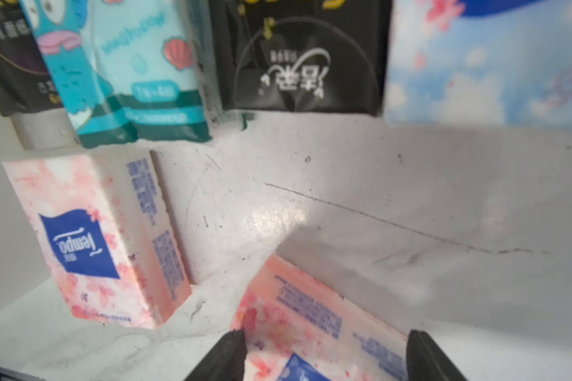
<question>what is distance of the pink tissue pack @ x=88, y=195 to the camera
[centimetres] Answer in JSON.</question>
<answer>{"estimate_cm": 10}</answer>
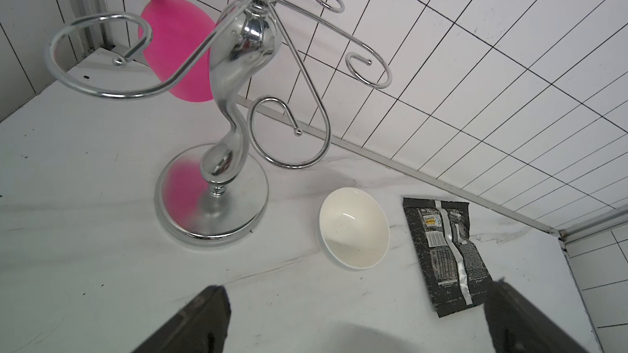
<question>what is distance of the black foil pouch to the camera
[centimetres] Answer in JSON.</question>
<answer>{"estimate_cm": 51}</answer>
